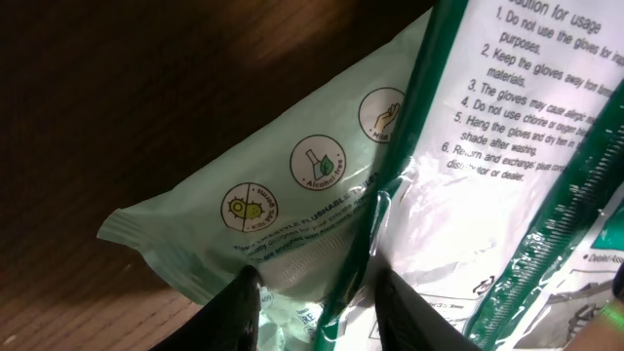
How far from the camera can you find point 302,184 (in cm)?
7.5

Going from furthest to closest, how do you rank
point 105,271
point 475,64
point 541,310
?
point 541,310
point 105,271
point 475,64

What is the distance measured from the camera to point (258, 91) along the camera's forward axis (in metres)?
0.085

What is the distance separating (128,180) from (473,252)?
9.7cm

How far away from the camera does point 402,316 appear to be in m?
0.067

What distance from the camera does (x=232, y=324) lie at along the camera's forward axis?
0.072 m

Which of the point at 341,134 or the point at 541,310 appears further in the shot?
the point at 541,310

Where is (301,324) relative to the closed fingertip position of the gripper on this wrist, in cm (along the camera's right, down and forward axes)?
(-0.3, 1.1, 0.1)

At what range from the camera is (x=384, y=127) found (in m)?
0.072

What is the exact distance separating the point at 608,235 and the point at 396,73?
8.8 cm

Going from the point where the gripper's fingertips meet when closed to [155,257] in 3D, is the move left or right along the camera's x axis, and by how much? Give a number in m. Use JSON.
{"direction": "left", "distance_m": 0.040}

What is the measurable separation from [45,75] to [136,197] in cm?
3.4

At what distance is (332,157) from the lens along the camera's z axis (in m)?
0.073

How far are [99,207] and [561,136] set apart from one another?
12.0cm

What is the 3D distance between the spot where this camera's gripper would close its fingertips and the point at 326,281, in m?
0.008

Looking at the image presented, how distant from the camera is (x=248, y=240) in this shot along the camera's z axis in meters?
0.079

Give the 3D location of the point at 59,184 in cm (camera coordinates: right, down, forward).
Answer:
(-6.3, 0.2, 7.8)

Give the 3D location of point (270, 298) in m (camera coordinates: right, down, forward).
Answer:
(-0.013, 0.036, 0.091)

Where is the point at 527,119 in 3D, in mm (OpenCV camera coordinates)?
(50, -13, 74)

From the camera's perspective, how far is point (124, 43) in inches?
2.85

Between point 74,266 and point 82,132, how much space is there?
38 millimetres

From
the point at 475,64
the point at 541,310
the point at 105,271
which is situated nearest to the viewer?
the point at 475,64

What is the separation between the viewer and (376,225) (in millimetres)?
80

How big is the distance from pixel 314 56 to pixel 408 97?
0.031 meters

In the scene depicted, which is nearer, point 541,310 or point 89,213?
point 89,213
